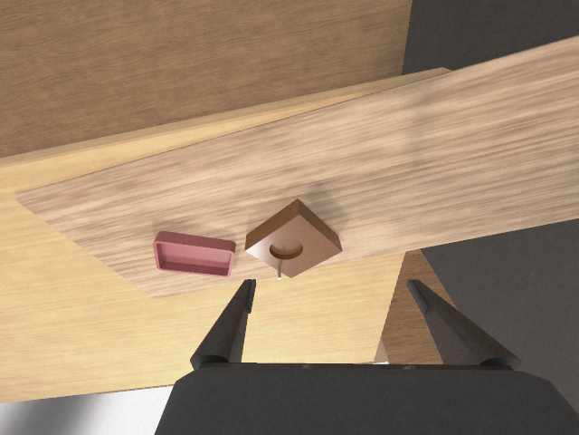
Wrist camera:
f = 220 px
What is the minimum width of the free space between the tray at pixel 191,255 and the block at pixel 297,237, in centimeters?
2.3

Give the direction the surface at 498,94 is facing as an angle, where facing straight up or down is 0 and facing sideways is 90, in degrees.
0

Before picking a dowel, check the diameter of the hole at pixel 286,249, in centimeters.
4.2

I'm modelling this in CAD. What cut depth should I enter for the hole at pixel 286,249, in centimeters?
0.8

